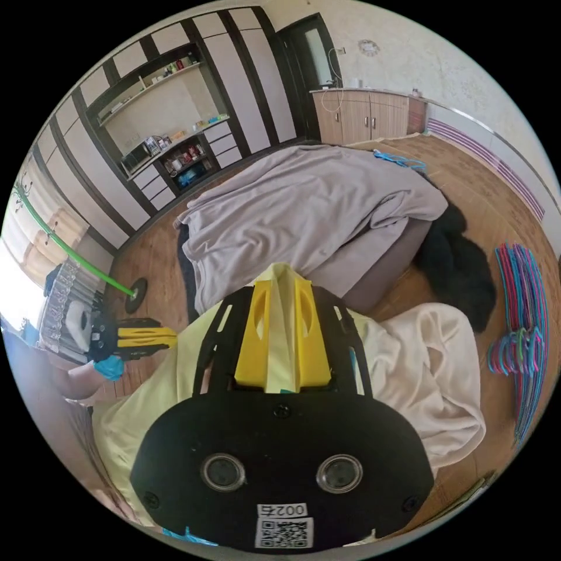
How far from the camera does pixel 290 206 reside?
15.79 inches

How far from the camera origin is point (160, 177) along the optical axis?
1907 mm

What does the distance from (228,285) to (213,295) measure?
0.039 metres

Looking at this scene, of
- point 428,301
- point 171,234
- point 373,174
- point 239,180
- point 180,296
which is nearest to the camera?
point 428,301

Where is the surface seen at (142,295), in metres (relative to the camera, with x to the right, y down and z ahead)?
(-1.576, 0.142, 1.431)

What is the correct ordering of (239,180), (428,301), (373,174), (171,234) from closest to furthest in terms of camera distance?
(428,301) < (373,174) < (239,180) < (171,234)

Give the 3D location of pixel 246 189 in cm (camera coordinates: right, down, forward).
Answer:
(-11.9, -31.0, 48.8)

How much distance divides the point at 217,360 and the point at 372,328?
8.92 inches

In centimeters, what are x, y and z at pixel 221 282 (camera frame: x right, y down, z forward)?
(-12.5, 0.0, 32.1)

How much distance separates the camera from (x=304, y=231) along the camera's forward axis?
0.342 m

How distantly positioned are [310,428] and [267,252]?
12.80 inches

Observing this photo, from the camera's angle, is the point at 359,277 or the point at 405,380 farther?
the point at 359,277

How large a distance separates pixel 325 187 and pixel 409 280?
0.330 m

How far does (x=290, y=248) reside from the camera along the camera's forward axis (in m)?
0.333

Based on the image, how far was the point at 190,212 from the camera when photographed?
1.639 feet

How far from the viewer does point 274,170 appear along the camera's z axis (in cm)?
49.7

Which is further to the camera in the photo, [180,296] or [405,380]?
[180,296]

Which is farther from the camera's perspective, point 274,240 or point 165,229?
point 165,229

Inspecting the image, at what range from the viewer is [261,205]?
1.378ft

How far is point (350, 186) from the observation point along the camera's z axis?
0.393 meters

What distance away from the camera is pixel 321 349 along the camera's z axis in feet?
0.231

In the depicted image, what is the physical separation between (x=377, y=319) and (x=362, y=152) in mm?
661

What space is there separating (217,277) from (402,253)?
375 mm
